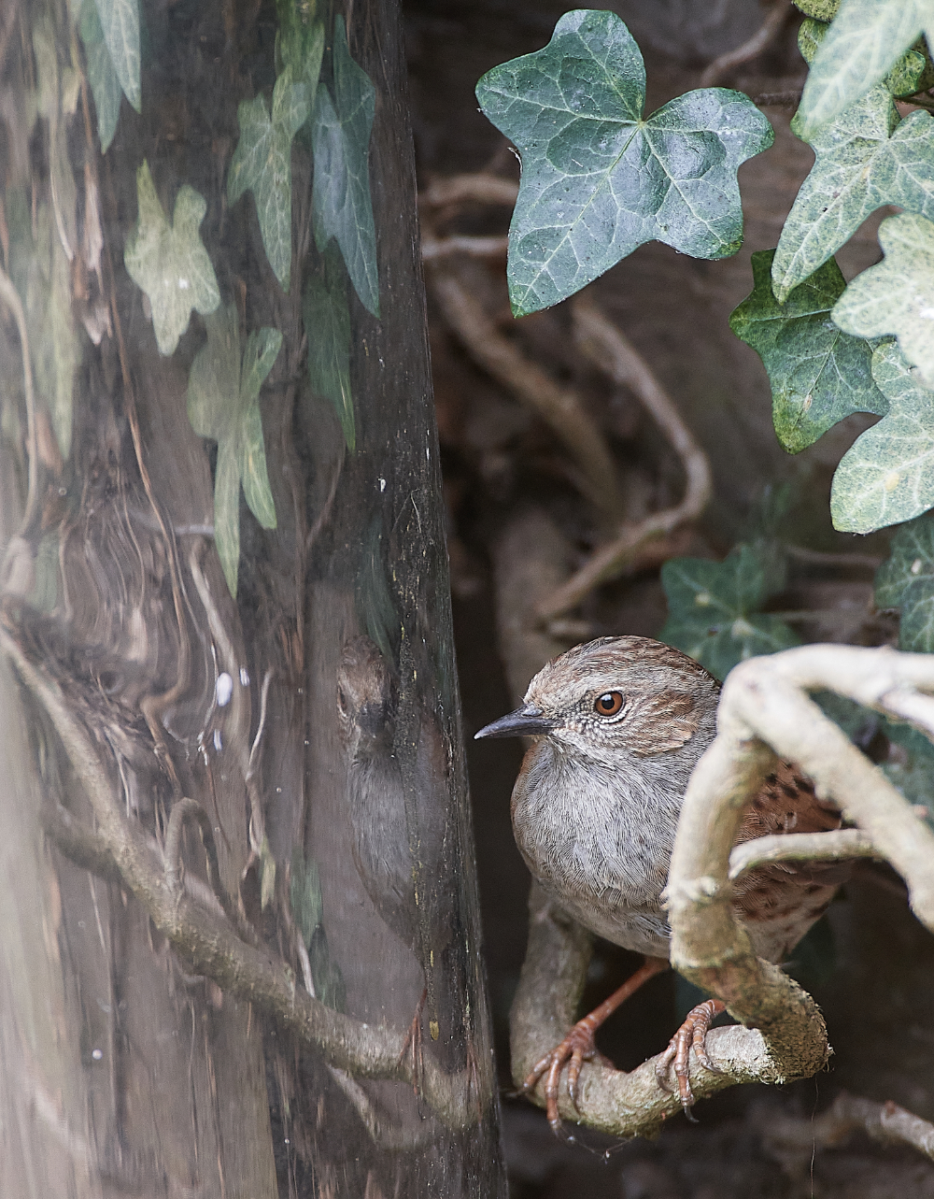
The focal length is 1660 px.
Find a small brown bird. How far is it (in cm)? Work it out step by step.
Pixel: (630, 824)
Endpoints: (602, 636), (688, 1115)
Size in pixels = √((688 - 602)² + (1115 - 636)²) = 487 px
Actual size ≈ 7.8 cm
Distance from the camera = focal length · actual size / size in pixels = 1660 · 7.8 / 487 = 26.6 cm
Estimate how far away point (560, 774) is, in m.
0.269
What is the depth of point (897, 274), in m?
0.202
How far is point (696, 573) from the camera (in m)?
0.304
